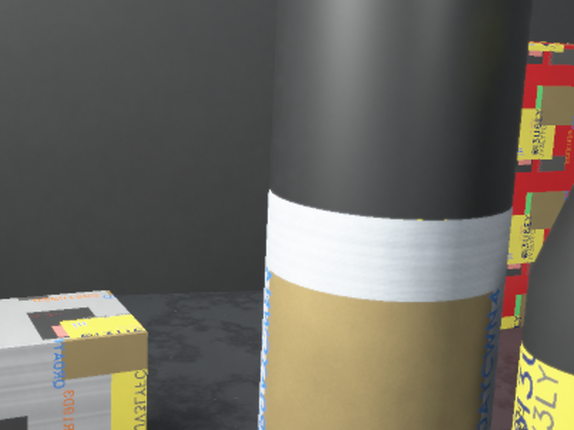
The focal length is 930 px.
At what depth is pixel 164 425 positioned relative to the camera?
0.498 metres

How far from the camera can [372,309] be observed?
30.1 centimetres

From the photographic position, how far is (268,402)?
33.6cm

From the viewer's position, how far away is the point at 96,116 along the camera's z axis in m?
1.031

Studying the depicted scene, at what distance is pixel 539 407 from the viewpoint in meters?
0.289

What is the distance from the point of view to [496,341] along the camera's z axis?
328 millimetres

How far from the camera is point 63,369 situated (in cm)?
40.7

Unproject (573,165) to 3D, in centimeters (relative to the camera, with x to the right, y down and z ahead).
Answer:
(20.8, -3.6, 66.7)

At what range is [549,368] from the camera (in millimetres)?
284

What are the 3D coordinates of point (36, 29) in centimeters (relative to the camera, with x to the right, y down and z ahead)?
(-26.2, -19.5, 99.6)

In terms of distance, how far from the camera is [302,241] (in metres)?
0.309

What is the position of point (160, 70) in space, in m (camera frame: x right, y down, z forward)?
(-0.139, -0.159, 1.037)
